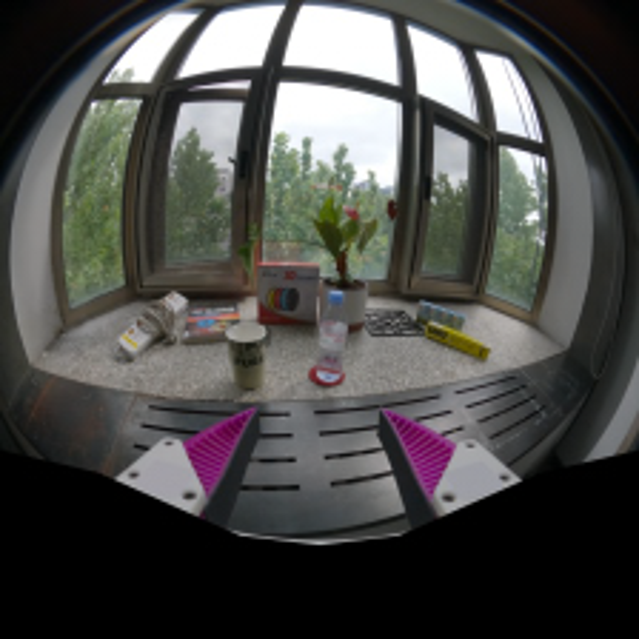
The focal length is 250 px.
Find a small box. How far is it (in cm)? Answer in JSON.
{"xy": [286, 292], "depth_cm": 83.7}
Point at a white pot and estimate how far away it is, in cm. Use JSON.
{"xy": [355, 298], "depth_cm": 81.0}
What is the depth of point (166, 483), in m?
0.062
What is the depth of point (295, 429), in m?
0.450
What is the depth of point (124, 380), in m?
0.481
